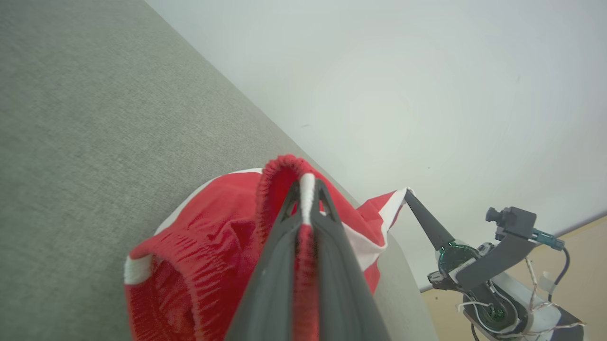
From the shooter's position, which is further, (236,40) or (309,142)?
(309,142)

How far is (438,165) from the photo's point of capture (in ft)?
2.48

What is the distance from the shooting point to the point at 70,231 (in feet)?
0.39

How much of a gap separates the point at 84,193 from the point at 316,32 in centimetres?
51.0

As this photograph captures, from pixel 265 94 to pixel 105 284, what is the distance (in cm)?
51.3

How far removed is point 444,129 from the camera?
0.67 metres

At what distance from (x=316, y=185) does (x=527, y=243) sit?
0.28 metres

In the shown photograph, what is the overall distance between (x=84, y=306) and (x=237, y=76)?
517mm

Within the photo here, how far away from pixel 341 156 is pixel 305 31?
343 mm

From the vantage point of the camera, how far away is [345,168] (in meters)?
0.73

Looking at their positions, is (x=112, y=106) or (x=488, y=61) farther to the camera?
(x=488, y=61)

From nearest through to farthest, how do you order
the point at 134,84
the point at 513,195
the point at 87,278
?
the point at 87,278
the point at 134,84
the point at 513,195

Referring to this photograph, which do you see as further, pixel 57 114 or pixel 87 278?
pixel 57 114

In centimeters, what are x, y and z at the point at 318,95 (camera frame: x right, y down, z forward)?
(3.6, -21.4, 57.4)

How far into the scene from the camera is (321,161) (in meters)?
0.70

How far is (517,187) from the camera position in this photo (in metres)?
0.86

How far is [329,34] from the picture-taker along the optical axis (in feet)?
1.62

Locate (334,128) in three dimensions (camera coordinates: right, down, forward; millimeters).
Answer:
(83, -146, 634)

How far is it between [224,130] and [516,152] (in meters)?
0.94

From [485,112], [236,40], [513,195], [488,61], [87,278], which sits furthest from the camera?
[513,195]

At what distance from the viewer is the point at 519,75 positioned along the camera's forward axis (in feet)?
1.90

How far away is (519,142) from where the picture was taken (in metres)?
0.72

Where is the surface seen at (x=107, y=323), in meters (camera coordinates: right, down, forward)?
(-0.106, 0.077, 0.117)
